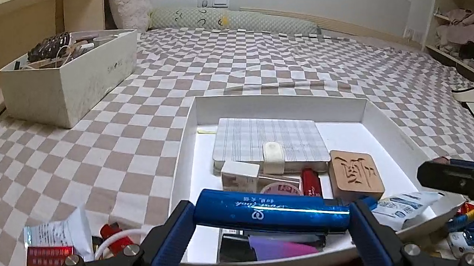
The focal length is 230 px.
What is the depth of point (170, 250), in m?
0.080
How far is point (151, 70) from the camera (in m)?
0.531
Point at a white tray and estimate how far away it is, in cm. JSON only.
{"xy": [279, 105], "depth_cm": 37.6}
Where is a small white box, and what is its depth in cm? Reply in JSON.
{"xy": [239, 175], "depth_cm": 23.7}
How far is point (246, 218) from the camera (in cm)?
11.0
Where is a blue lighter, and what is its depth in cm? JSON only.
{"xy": [272, 211], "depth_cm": 11.1}
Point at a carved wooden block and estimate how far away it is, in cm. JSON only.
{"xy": [355, 177], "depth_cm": 25.9}
